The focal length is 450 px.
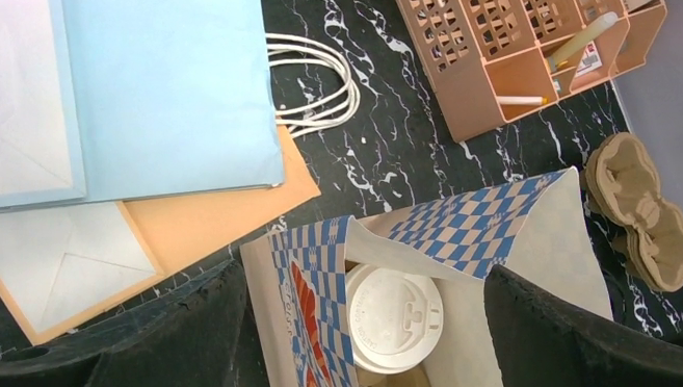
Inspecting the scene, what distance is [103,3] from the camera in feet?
1.31

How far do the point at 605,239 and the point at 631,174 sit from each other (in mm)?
94

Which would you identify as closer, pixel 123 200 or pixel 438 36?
pixel 123 200

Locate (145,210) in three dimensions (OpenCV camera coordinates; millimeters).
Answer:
(-167, 15, 393)

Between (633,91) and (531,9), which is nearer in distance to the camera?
(531,9)

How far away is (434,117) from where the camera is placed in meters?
0.52

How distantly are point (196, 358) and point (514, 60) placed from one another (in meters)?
0.48

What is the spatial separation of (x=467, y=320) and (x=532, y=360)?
258 mm

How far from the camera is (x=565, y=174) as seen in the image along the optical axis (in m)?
0.21

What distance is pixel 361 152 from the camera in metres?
0.48

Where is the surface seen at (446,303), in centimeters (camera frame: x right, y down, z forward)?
(8.6, 9.0, 35.9)

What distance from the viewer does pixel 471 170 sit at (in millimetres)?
528

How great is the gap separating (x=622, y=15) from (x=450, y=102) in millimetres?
251

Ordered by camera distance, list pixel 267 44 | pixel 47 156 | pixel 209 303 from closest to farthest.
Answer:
1. pixel 209 303
2. pixel 47 156
3. pixel 267 44

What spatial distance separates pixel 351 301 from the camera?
32.4 centimetres

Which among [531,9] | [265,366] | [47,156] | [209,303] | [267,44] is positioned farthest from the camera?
[531,9]

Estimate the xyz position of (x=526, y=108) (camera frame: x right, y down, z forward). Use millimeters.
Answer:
(206, -94, 492)

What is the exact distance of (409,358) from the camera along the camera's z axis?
33.1cm

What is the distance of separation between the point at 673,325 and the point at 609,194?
0.27 m

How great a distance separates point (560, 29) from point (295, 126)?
341 millimetres

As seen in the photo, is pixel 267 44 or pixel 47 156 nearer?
pixel 47 156

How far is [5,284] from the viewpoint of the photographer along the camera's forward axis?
13.91 inches

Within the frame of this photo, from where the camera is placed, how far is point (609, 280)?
0.58 metres
